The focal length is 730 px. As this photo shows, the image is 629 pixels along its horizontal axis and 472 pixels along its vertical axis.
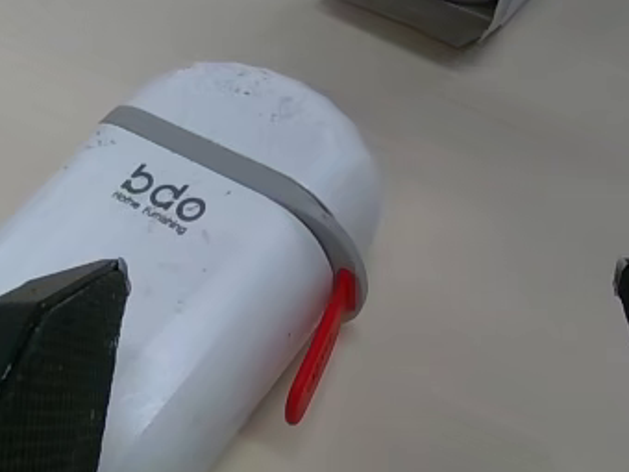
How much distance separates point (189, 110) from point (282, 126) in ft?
0.066

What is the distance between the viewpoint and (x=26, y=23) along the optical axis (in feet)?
0.746

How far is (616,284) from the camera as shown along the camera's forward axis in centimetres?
10.7

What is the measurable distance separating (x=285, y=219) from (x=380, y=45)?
105 mm

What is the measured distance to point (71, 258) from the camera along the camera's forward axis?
128mm

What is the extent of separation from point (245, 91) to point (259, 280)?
1.81 inches

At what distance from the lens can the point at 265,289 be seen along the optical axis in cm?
12.6

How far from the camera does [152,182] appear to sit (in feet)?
0.448

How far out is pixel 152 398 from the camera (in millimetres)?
109

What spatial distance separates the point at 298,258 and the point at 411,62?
0.341ft

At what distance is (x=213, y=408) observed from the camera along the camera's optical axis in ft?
0.389

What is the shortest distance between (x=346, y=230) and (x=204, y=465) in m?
0.049

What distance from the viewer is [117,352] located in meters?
0.112

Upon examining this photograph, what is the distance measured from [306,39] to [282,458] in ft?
0.430

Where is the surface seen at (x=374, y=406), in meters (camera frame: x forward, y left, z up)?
(0.145, -0.012, -0.034)

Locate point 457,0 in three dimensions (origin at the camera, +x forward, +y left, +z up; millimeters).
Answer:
(212, -42, 68)

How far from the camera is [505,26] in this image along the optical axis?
221mm

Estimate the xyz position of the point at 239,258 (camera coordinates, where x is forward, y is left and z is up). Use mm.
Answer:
(125, 13, -4)
